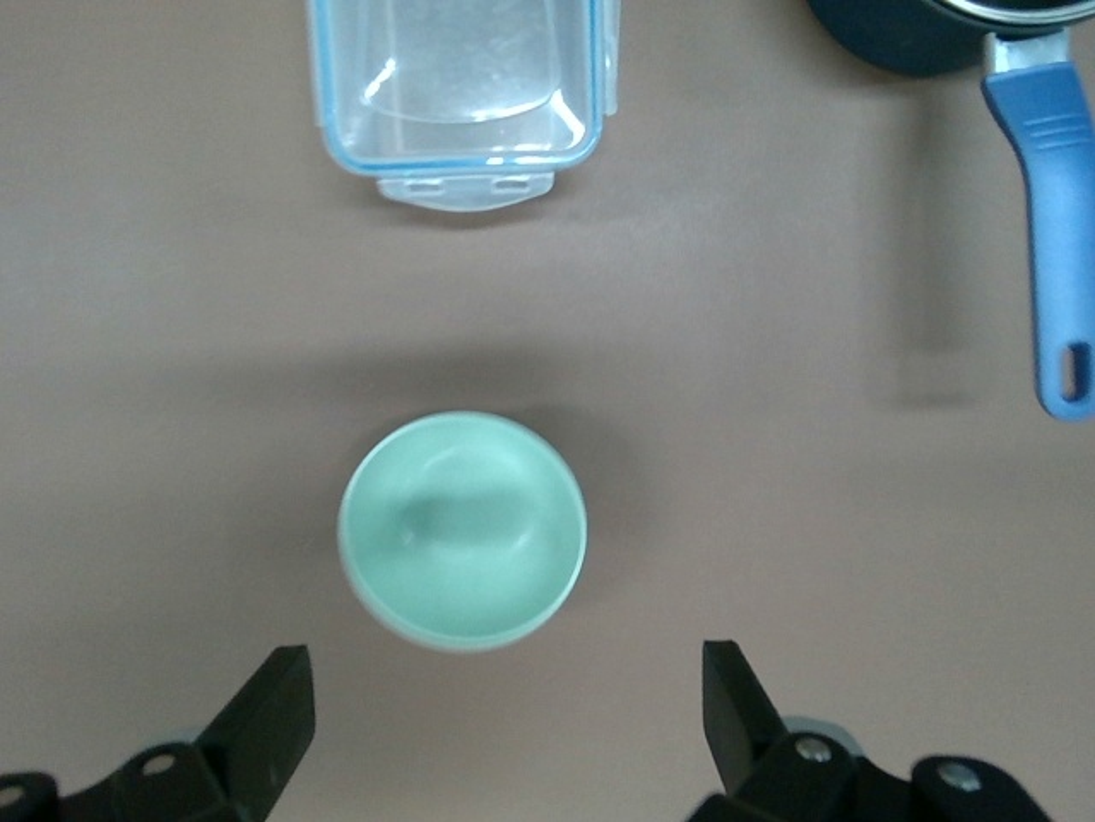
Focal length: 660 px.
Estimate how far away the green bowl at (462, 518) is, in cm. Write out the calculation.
Actual span ~ 13.7 cm
Opposite edges: (462, 411), (462, 649)
Apparent span = 649 - 411 = 238 px
Depth = focal length * actual span / apparent span = 660 * 13.7 / 238 = 38.0 cm
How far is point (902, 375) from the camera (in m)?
0.384
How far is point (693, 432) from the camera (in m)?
0.394
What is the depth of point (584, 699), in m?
0.423
